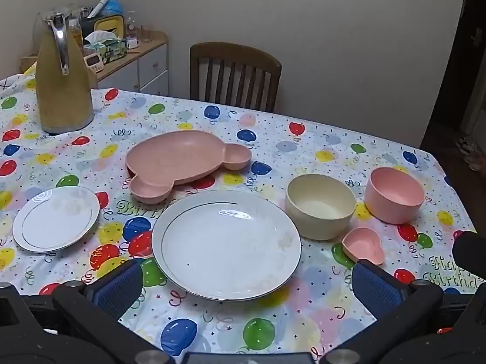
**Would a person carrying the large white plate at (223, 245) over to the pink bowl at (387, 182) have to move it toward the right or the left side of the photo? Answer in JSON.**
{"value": "right"}

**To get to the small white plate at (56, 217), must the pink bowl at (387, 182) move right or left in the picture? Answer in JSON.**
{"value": "left"}

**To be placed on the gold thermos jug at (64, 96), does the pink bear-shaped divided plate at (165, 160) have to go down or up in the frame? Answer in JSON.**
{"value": "up"}

